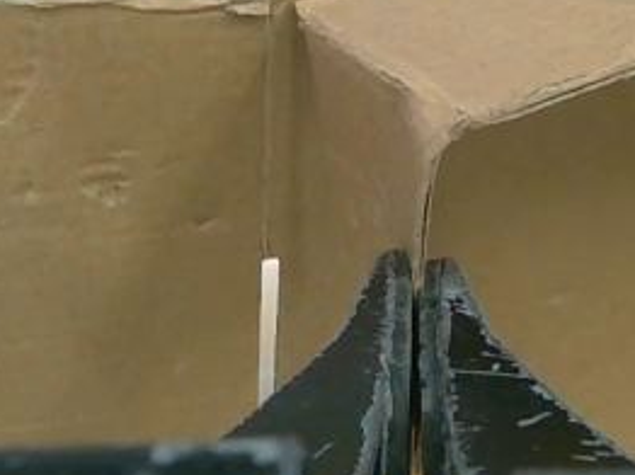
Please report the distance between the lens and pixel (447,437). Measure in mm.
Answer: Approximately 82 mm.
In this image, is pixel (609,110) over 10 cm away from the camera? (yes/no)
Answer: Yes.
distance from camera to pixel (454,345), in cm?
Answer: Approximately 10.7 cm.
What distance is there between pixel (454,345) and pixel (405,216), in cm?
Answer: Approximately 3.6 cm.
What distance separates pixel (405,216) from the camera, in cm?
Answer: Approximately 13.9 cm.
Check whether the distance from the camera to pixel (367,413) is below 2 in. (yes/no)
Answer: No.
